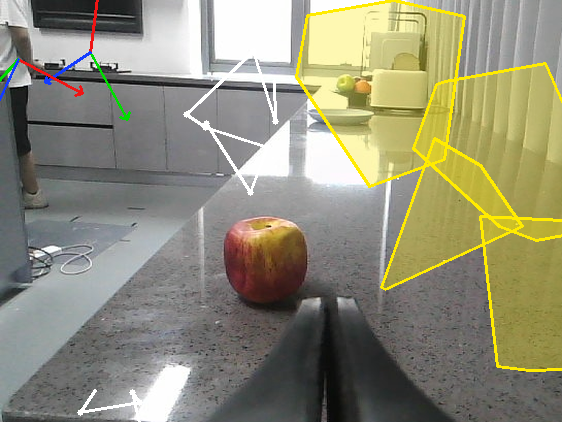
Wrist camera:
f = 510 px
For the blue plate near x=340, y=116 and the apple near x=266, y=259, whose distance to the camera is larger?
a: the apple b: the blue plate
b
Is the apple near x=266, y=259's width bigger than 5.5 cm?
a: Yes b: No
a
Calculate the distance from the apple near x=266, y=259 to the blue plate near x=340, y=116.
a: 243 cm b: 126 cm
b
